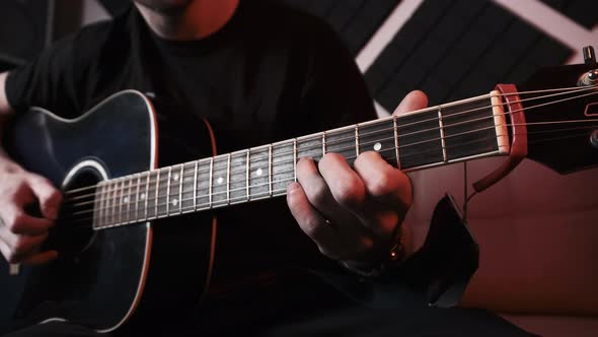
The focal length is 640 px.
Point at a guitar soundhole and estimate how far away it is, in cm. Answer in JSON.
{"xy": [76, 215], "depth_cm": 72.4}
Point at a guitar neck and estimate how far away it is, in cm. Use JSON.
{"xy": [282, 161], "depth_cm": 55.1}
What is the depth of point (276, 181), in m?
0.551
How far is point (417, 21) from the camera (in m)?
1.005
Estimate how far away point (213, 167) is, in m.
0.598
